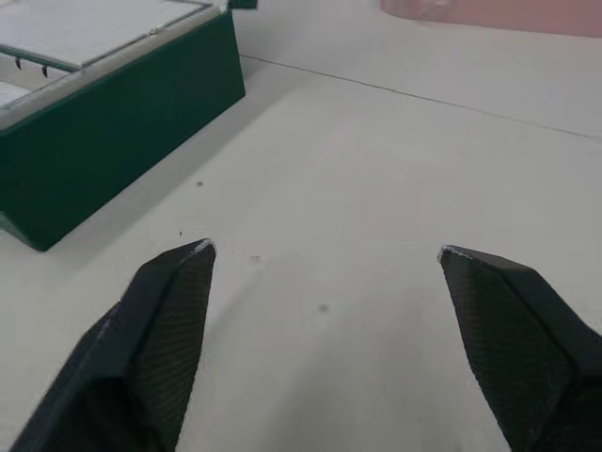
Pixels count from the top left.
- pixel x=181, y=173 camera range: 21 centimetres
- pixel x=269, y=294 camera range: 15 centimetres
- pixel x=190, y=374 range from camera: 8 centimetres
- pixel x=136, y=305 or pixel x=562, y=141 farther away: pixel x=562, y=141
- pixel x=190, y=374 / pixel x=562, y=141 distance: 23 centimetres
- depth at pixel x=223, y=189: 20 centimetres
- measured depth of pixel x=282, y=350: 13 centimetres
